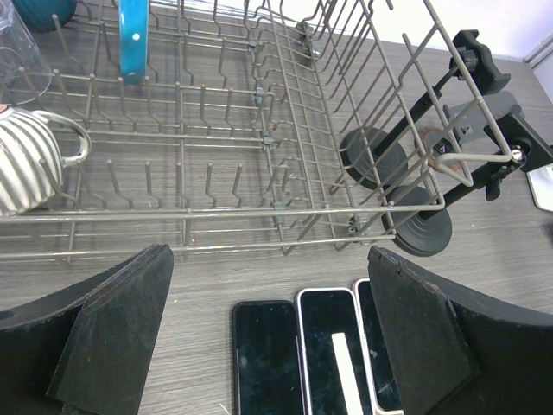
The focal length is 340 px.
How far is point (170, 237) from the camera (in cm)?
39.5
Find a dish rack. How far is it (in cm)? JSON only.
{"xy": [263, 150], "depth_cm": 47.6}
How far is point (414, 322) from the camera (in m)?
0.101
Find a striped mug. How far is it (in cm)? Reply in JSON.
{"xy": [29, 150], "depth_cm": 26.9}
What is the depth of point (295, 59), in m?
0.581
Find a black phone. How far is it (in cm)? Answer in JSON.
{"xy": [265, 352], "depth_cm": 35.9}
